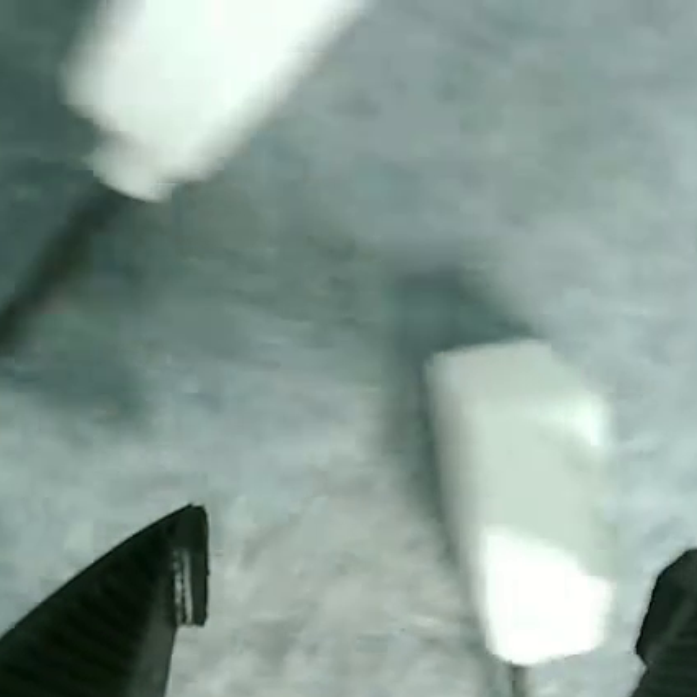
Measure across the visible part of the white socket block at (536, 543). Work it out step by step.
Real span ≈ 5.4 cm
Edge pixels: (510, 341), (552, 659)
Apparent span = √((552 − 510)² + (659 − 341)²) = 321 px
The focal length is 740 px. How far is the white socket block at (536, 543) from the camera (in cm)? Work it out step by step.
Depth = focal length × real span ÷ apparent span = 740 × 5.4 ÷ 321 = 12.4 cm
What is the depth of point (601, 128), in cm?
11.7
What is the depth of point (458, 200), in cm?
12.1
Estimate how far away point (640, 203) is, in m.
0.121
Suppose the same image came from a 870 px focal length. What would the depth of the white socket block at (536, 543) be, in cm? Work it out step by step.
Depth = focal length × real span ÷ apparent span = 870 × 5.4 ÷ 321 = 14.6 cm
